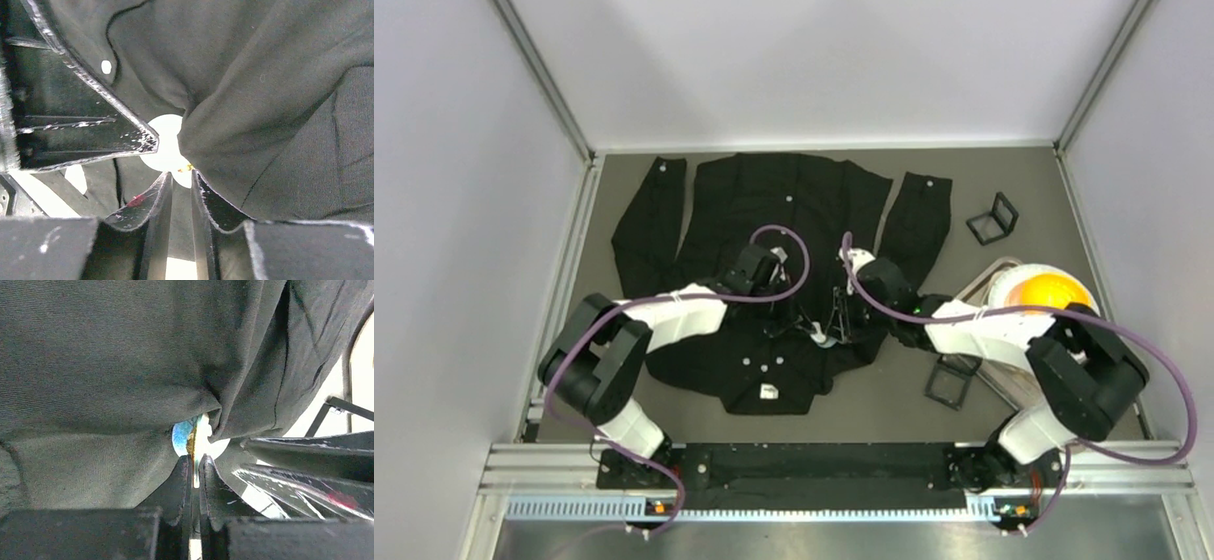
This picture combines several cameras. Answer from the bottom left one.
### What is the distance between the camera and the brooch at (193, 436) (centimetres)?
about 15.2 cm

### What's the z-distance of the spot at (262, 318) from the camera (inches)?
about 6.2 in

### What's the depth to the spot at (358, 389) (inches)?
about 14.0 in

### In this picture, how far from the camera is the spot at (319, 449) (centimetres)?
about 14.1 cm

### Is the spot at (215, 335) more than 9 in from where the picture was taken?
nope

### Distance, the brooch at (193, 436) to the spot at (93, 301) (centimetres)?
about 8.2 cm

